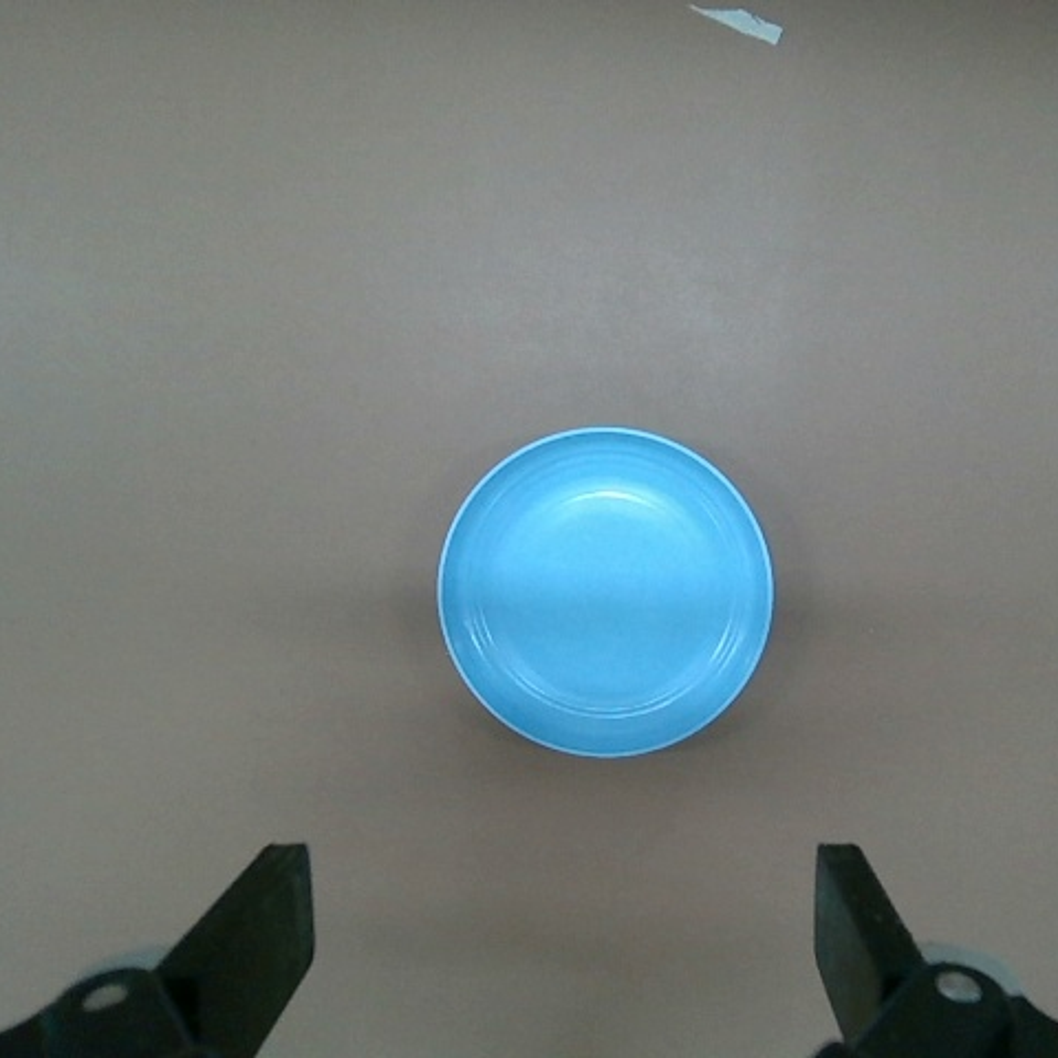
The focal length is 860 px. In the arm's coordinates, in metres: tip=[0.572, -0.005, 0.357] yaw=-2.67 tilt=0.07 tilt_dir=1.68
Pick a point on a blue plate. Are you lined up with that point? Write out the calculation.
Blue plate: at (607, 591)
Going straight down, the gripper lands at: (617, 552)
Gap right in the image ≈ -0.006 m
Gap up in the image ≈ -0.024 m
Image right, in the arm's axes = (cos(yaw), sin(yaw)) = (cos(-2.67), sin(-2.67)) = (-0.891, -0.454)
Image up, in the arm's axes = (-sin(yaw), cos(yaw)) = (0.454, -0.891)
Move = gap right × image right + gap up × image up = -0.006 × (-0.891, -0.454) + (-0.024) × (0.454, -0.891) = (-0.006, 0.024) m
Target = tip + move = (0.572, -0.005) + (-0.006, 0.024) = (0.566, 0.019) m
Length of the move = √((-0.006)² + 0.024²) = 0.025 m
Lined up (within 0.02 m)? 0.025 ≥ 0.02, so no
